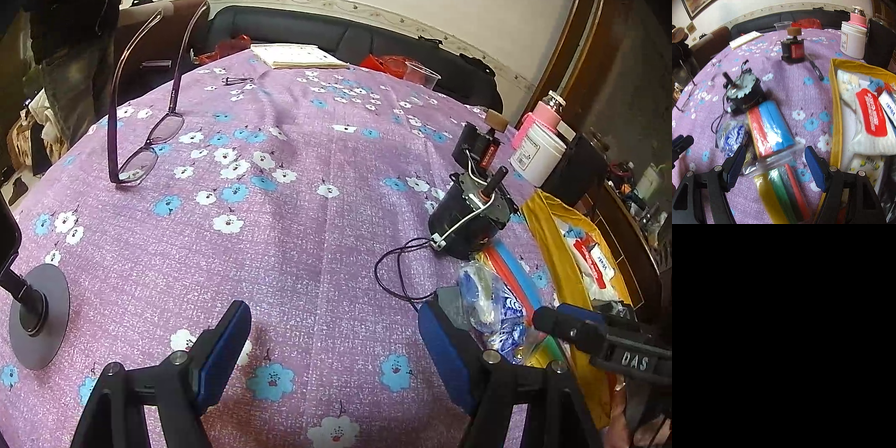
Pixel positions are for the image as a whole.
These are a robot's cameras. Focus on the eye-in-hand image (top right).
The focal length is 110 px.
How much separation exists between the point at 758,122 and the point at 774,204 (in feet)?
0.352

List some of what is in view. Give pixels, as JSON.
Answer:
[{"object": "yellow open box", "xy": [834, 103]}]

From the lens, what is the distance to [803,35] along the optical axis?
0.353 m

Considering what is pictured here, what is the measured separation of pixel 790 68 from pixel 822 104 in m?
0.113

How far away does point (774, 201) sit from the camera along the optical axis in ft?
0.281

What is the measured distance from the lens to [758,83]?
158 mm

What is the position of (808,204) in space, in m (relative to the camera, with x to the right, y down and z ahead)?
(0.032, 0.107, 0.085)

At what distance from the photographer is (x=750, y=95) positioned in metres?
0.145

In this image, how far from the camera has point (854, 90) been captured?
13.8 cm

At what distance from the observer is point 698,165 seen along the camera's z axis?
12.7 cm

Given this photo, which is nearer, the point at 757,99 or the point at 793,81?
the point at 757,99

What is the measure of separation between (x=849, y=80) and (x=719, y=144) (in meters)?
0.228

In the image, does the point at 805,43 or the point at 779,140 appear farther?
the point at 805,43

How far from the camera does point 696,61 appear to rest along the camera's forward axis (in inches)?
35.51

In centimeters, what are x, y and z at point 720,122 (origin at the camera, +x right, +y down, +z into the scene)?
(-11.8, 1.8, 17.2)

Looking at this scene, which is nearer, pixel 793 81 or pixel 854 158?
pixel 854 158

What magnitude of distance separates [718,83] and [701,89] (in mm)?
79

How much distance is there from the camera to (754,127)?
0.134m
